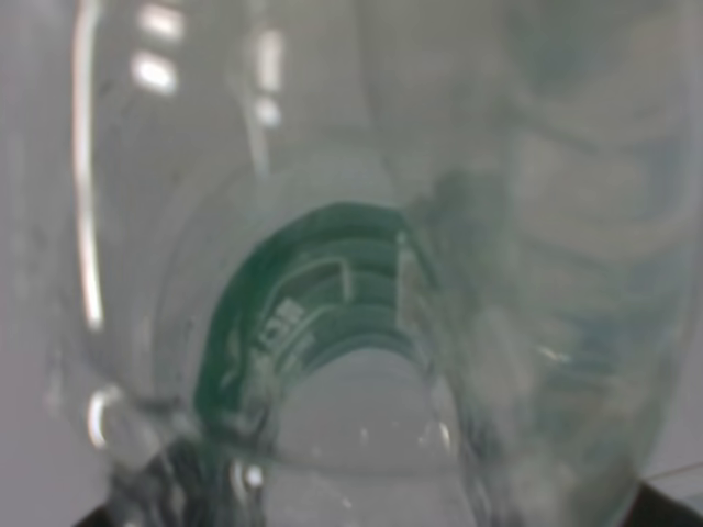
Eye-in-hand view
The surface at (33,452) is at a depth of 34 cm.
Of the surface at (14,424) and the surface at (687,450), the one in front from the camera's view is the surface at (14,424).
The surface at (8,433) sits 34 cm from the camera.
